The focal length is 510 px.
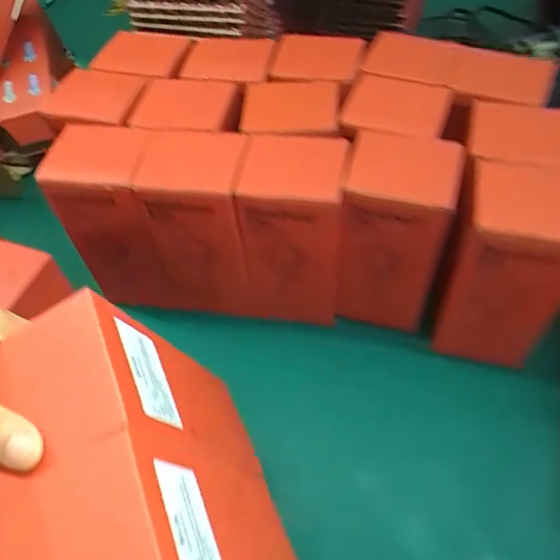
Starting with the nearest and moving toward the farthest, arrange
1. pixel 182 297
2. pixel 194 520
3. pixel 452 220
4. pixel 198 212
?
pixel 194 520
pixel 452 220
pixel 198 212
pixel 182 297

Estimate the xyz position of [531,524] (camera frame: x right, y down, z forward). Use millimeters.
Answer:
(205, 199, 414)

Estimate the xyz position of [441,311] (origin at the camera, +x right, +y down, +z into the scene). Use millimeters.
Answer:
(145, 28, 456)

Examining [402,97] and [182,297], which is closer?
[402,97]

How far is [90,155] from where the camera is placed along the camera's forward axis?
47.7 cm

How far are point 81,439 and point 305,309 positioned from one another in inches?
11.64

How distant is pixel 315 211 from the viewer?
15.47 inches

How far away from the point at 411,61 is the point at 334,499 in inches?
15.90

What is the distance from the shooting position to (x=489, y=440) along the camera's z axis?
0.45 meters

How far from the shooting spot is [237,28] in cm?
54.6

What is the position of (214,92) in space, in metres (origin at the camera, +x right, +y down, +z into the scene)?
(-0.065, -0.187, 0.506)

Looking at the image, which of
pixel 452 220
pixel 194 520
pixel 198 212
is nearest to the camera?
pixel 194 520

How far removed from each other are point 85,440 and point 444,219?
28.3 centimetres

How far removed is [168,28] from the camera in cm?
57.1

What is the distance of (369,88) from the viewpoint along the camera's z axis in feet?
1.52

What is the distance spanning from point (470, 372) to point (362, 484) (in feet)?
0.48

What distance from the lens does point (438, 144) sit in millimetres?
418

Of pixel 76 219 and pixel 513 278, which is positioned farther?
pixel 76 219

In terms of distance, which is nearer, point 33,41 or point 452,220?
point 452,220

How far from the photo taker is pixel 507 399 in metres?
0.46

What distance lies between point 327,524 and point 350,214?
0.850ft

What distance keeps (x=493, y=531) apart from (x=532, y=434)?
3.59 inches

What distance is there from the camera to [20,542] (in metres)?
0.22
